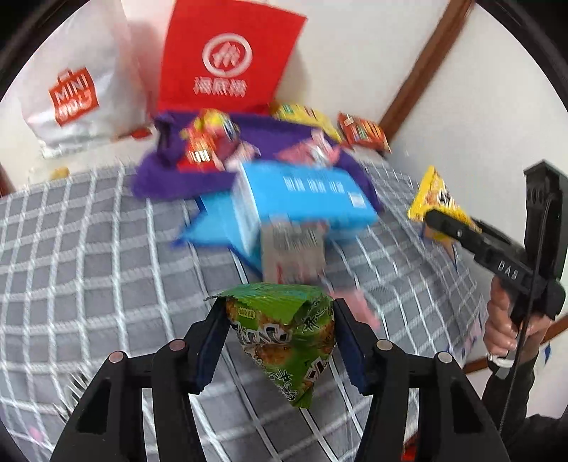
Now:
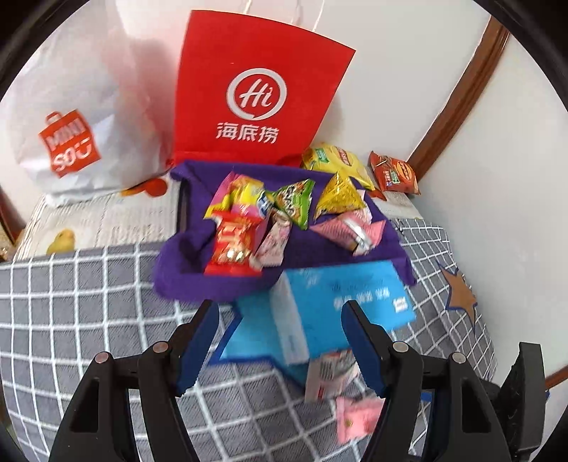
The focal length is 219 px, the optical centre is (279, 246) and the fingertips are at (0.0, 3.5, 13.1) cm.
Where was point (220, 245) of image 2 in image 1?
[191, 150]
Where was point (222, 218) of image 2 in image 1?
[194, 135]
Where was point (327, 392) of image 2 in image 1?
[286, 273]
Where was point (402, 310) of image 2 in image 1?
[360, 208]
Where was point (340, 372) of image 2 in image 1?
[297, 250]
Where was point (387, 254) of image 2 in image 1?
[344, 167]
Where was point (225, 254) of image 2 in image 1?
[194, 156]
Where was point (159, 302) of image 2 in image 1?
[135, 205]
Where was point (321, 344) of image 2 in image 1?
[272, 210]
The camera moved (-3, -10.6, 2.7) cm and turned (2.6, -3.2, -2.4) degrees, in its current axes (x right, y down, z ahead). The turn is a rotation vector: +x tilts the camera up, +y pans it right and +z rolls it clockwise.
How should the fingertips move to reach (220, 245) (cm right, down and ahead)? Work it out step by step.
Match in image 1: (191, 150)
Lens distortion: too large to triangulate
Depth: about 20.6 cm
Right of the camera: about -5.7 cm
Down from the camera: about 0.0 cm
From the fingertips = (right, down, depth) - fingertips = (-5.7, 0.0, 20.6) - (0.0, 3.5, 13.1) = (-5.7, -3.5, 7.5) cm
Would the fingertips close on that exact spot? no
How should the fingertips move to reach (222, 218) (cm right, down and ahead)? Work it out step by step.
Match in image 1: (194, 135)
Lens distortion: too large to triangulate
Depth: about 21.8 cm
Right of the camera: about -5.8 cm
Down from the camera: about -2.9 cm
From the fingertips = (right, down, depth) - fingertips = (-5.8, -2.9, 21.8) - (0.0, 3.5, 13.1) = (-5.8, -6.4, 8.7) cm
Would the fingertips close on that exact spot? no
